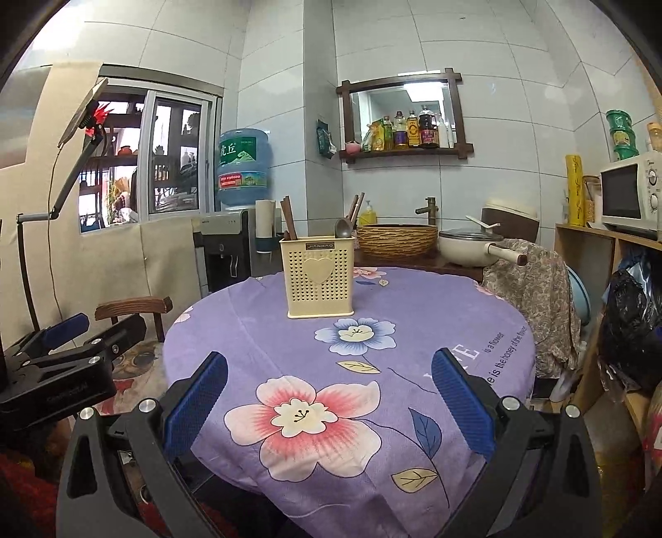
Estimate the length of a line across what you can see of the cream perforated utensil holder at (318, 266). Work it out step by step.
Physical size ≈ 13.2 cm
Edges: (284, 278), (353, 274)
Apparent size = √((353 - 284)² + (278 - 274)²) = 69 px
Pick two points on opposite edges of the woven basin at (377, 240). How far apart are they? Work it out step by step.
Physical size ≈ 14.1 cm
Edges: (397, 224), (397, 258)
Apparent size = 258 - 224 = 34 px
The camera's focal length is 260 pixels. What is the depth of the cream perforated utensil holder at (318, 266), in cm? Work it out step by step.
Depth = focal length × physical size / apparent size = 260 × 13.2 / 69 = 49.7 cm
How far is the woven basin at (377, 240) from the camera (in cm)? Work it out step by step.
Depth = focal length × physical size / apparent size = 260 × 14.1 / 34 = 107.8 cm
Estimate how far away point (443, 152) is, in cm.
113.5
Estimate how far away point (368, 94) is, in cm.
126.7
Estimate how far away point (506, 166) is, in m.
1.027
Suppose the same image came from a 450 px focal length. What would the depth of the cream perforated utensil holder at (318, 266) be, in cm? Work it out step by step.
Depth = focal length × physical size / apparent size = 450 × 13.2 / 69 = 86.1 cm
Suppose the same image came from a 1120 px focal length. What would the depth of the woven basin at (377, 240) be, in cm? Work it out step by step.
Depth = focal length × physical size / apparent size = 1120 × 14.1 / 34 = 464.5 cm
